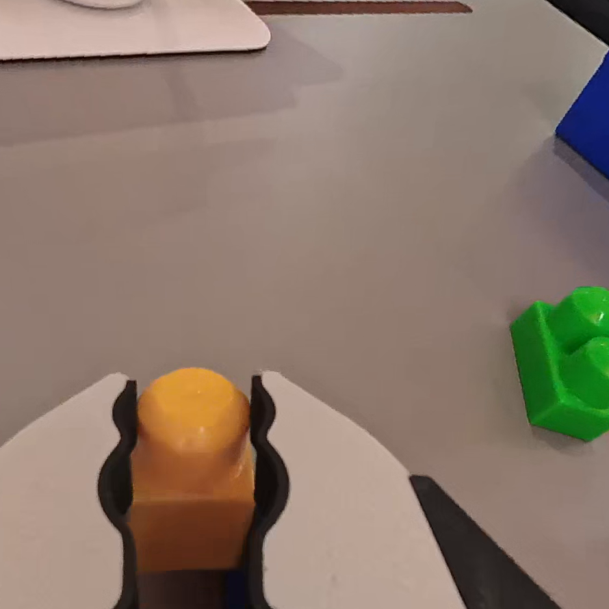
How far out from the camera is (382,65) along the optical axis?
1.557ft

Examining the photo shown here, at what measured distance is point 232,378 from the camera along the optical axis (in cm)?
21.8

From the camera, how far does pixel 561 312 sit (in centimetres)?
28.4

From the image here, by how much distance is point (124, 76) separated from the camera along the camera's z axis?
1.100 ft

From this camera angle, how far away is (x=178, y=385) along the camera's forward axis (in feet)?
0.409

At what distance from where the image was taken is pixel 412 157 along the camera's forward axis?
1.300 ft

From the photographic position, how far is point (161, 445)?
114 mm

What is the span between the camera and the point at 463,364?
0.278 metres

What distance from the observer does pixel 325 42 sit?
465 millimetres
